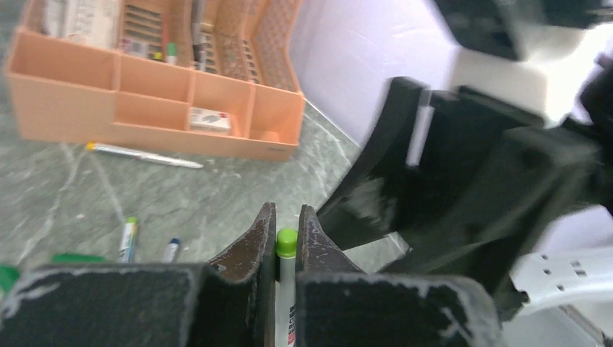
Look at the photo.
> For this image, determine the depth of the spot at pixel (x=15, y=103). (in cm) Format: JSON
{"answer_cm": 29.3}
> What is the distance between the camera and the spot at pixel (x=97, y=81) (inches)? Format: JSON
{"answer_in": 13.9}
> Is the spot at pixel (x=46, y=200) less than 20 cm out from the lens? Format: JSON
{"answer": false}
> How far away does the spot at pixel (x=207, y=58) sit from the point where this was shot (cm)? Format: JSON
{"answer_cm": 54.8}
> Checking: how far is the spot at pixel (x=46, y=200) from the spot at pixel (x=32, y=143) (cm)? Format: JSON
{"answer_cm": 7.3}
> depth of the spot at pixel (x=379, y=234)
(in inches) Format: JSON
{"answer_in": 7.9}
